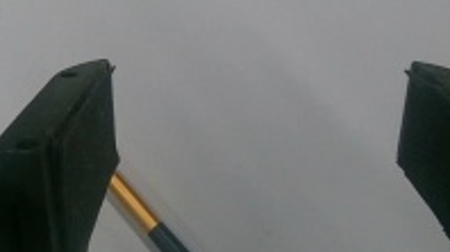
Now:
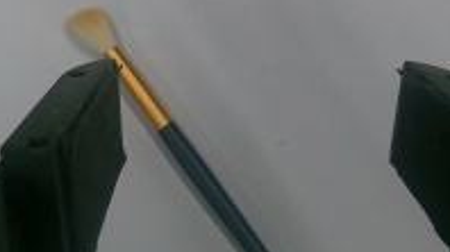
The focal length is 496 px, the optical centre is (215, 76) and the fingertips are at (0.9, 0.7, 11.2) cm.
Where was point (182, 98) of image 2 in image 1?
[169, 199]
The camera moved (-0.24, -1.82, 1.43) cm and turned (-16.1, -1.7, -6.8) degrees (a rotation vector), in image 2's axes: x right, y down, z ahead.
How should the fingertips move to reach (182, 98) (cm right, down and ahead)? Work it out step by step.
In image 1: (169, 199)
Lens distortion: small
Without the rotation = (169, 199) rotated by (16.1, 1.7, 6.8) degrees = (179, 52)
Disparity in y = 52 − 98 = -46 px
Pixels from centre = 52 − 76 = -24 px
Depth = (focal length × move down − pixels from centre × move ahead) ÷ disparity = (496 × (-1.82) − (-24) × 1.43) ÷ (-46) = (-902.72 − (-34.32)) ÷ (-46) = -868.4 ÷ (-46) = 18.9 cm
Right of the camera = (x − centre x) × depth ÷ focal length = (182 − 215) × 18.9 ÷ 496 = -1.3 cm
Down from the camera = (y − centre y) × depth ÷ focal length = (98 − 76) × 18.9 ÷ 496 = 0.8 cm
From the fingertips = (right, down, depth) − fingertips = (-1.3, 0.8, 18.9) − (0.9, 0.7, 11.2) = (-2.2, 0.1, 7.7) cm
Between the fingers? no
